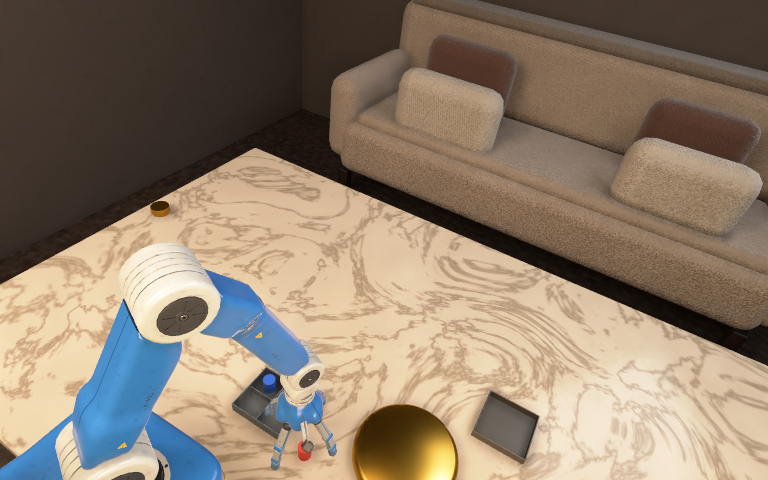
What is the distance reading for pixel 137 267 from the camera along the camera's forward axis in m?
0.546

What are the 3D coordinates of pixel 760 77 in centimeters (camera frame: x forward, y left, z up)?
(233.5, -192.0, 82.9)

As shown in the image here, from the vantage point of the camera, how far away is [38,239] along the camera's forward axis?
254.5 cm

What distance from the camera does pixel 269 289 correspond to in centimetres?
148.2

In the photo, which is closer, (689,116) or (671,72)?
(689,116)

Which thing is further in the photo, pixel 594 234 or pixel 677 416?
pixel 594 234

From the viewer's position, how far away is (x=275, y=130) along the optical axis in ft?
12.613

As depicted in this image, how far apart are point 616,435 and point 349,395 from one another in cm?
72.4

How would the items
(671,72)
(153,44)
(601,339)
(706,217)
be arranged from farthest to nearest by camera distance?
(153,44) > (671,72) > (706,217) > (601,339)

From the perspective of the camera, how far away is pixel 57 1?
216.6 cm

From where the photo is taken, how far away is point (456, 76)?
2.778 meters

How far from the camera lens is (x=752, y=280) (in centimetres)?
209.9

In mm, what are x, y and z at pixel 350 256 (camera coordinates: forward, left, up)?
(1649, 121, -59)

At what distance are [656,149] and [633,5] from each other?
1059 mm

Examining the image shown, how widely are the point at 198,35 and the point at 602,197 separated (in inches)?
102.92

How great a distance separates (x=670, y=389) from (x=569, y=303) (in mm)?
383

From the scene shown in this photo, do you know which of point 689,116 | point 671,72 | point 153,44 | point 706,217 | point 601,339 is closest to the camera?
point 601,339

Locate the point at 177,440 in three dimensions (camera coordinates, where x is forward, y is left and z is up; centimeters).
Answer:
(81.9, 36.9, -35.9)

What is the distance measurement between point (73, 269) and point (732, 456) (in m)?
1.986

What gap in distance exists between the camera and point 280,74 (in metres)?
3.773

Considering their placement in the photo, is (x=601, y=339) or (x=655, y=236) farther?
(x=655, y=236)

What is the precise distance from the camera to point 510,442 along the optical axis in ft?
3.852

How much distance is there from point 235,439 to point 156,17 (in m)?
2.517
